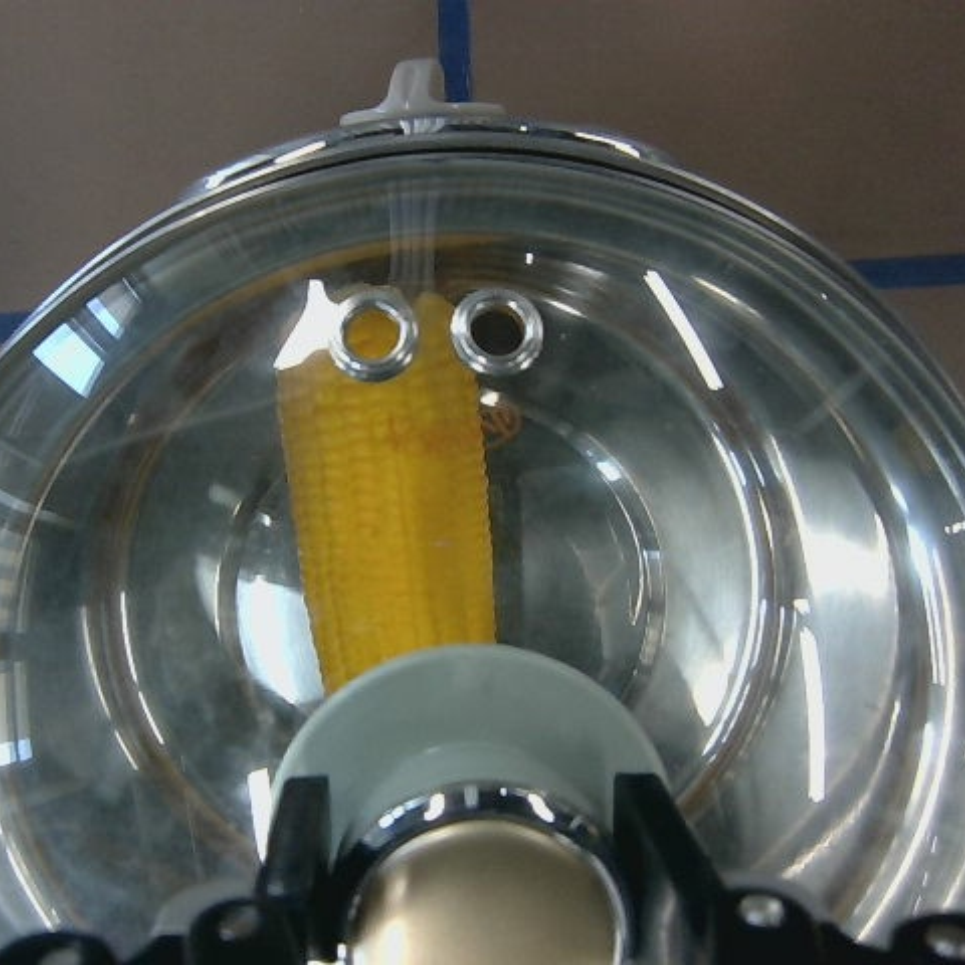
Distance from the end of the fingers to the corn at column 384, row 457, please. 3.5 in
